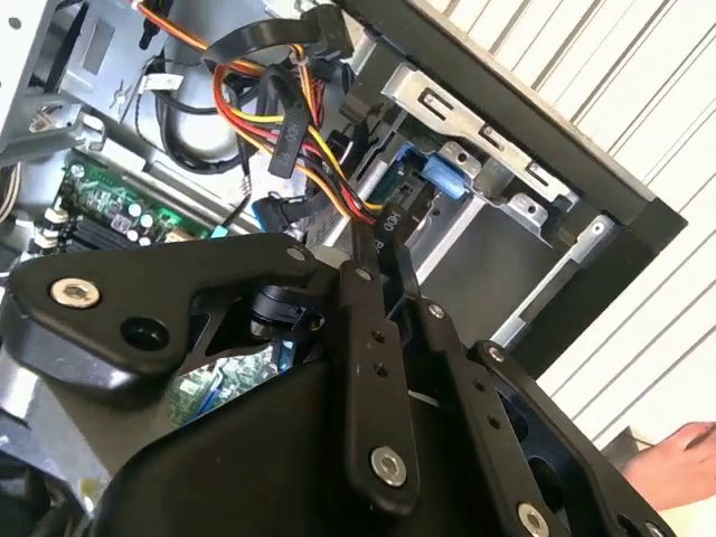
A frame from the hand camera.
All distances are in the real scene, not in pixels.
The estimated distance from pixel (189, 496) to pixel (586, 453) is 8 centimetres.
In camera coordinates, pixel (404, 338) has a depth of 12 centimetres.
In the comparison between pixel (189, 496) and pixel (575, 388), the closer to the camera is pixel (189, 496).
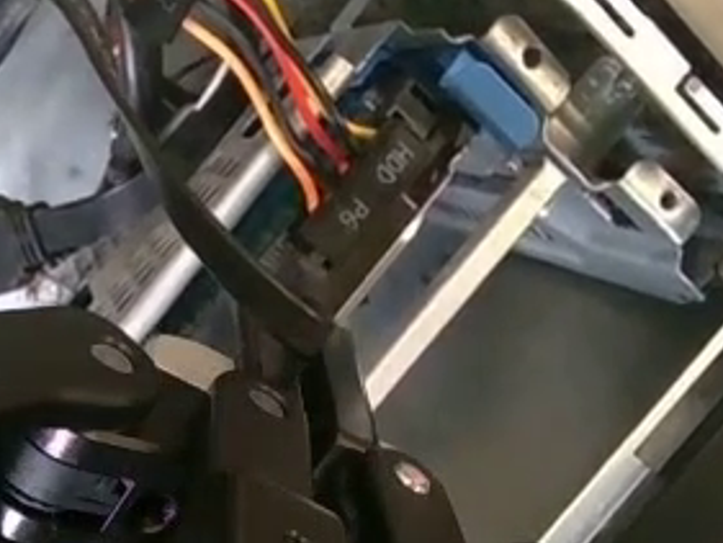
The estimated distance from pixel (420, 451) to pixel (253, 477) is 18 centimetres.
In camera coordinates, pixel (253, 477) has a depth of 10 centimetres.
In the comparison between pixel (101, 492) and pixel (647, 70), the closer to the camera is pixel (101, 492).
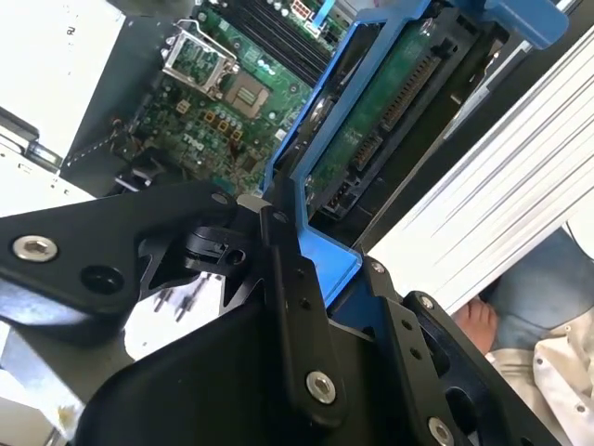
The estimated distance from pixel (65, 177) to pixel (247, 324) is 29 centimetres.
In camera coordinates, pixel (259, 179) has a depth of 46 centimetres.
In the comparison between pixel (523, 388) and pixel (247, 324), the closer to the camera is pixel (247, 324).
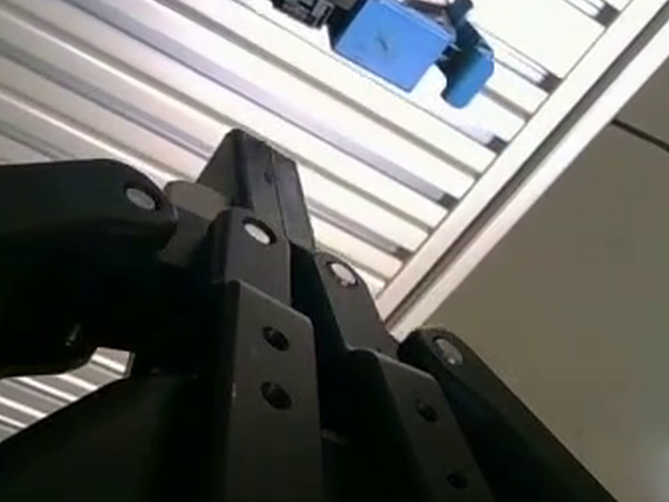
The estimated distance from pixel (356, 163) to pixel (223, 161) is 27 centimetres.
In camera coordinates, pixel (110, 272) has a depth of 10 centimetres.
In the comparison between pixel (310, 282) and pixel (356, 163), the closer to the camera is pixel (310, 282).
